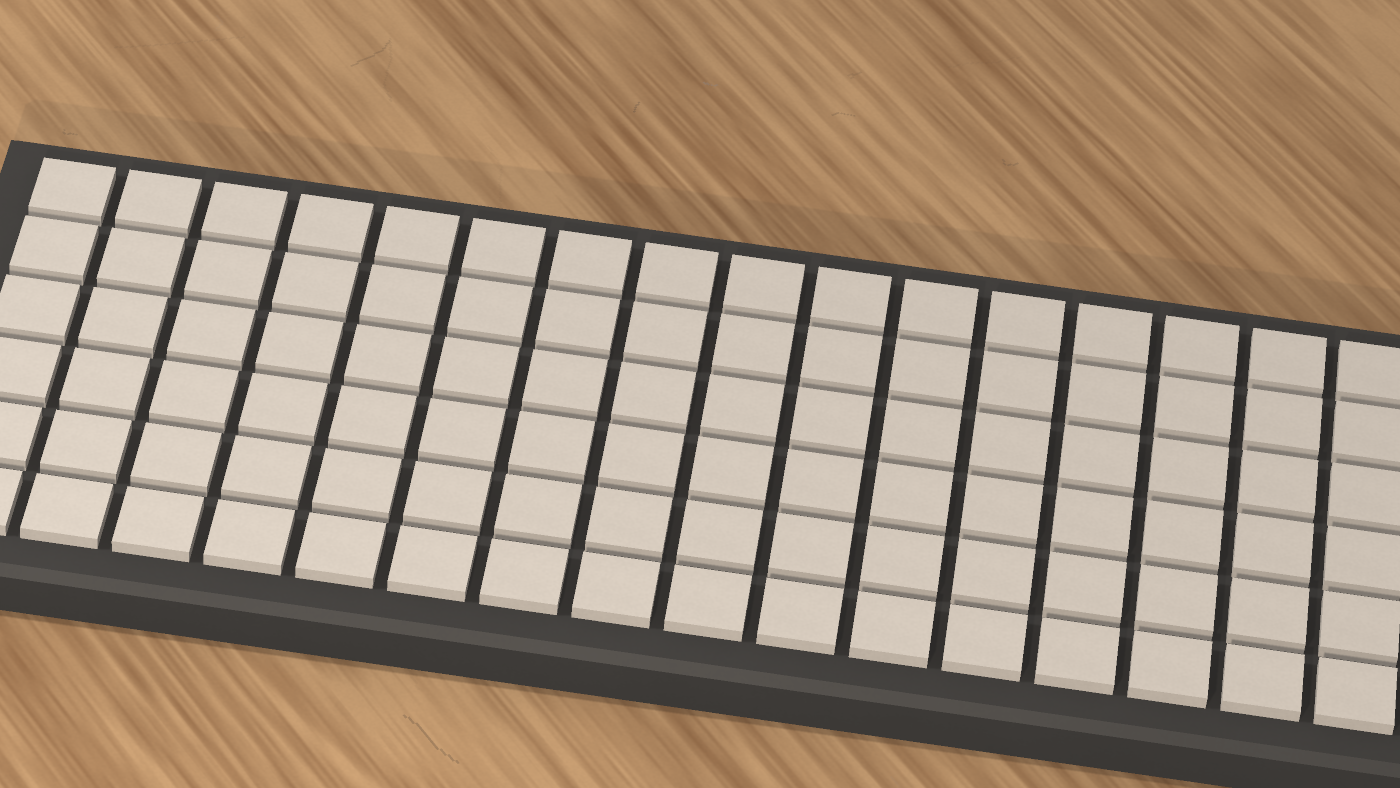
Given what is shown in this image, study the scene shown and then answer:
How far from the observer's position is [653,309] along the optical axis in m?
1.19

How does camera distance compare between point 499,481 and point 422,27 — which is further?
point 422,27

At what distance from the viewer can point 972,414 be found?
117.9cm

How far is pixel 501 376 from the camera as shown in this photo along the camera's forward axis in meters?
1.17

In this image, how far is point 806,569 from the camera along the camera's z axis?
1139 mm

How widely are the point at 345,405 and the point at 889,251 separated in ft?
0.46

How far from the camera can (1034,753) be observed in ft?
3.69

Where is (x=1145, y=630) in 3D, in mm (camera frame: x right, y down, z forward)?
(91, 49, 1137)

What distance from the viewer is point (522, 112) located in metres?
1.26

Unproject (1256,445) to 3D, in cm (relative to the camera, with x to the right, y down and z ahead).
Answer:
(11.8, 1.1, 117.6)

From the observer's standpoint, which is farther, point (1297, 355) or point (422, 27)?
point (422, 27)

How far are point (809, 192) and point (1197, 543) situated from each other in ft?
0.47

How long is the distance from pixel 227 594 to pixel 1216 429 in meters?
0.21

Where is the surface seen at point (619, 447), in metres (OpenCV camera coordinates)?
(-0.017, 0.011, 1.160)

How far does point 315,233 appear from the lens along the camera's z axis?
1.20 metres

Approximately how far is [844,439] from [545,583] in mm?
77

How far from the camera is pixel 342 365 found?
1176mm

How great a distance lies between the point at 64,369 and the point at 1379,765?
11.31 inches

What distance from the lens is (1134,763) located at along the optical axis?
1123mm

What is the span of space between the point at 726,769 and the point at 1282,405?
0.15 metres
